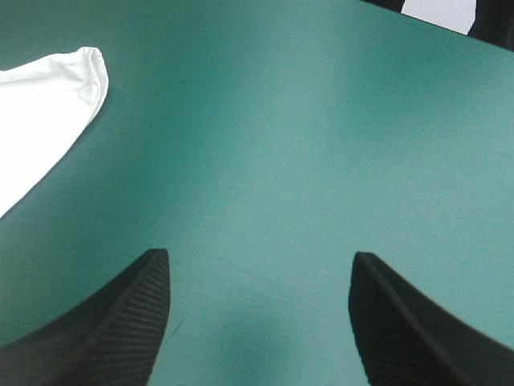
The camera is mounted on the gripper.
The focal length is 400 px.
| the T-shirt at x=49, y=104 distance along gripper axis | 11.5 inches |
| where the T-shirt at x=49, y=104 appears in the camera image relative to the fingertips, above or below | Above |
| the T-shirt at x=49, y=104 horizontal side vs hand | Left |
